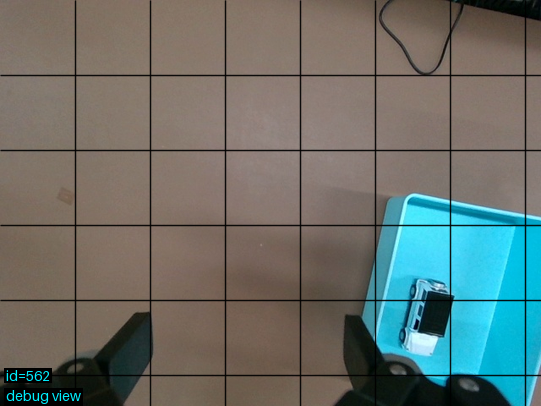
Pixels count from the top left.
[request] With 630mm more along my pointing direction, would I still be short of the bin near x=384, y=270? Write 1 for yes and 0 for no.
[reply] 0
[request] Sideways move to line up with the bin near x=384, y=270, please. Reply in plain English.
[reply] With respect to the gripper tips, the lateral displacement of the bin near x=384, y=270 is 182mm to the right.
